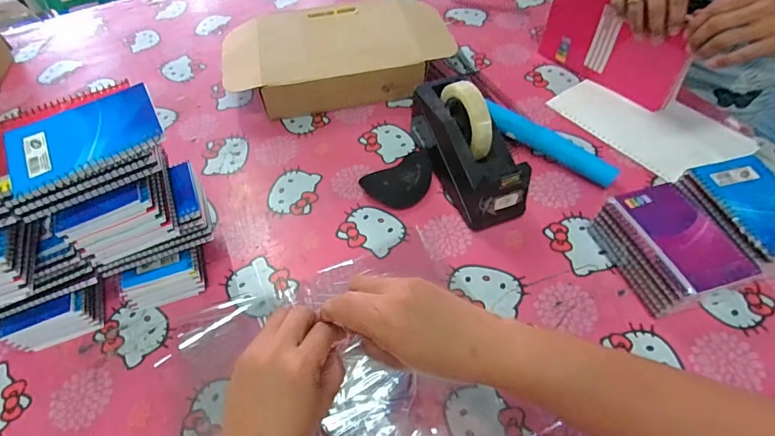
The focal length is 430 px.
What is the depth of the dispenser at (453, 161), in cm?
56.5
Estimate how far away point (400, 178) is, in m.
0.579
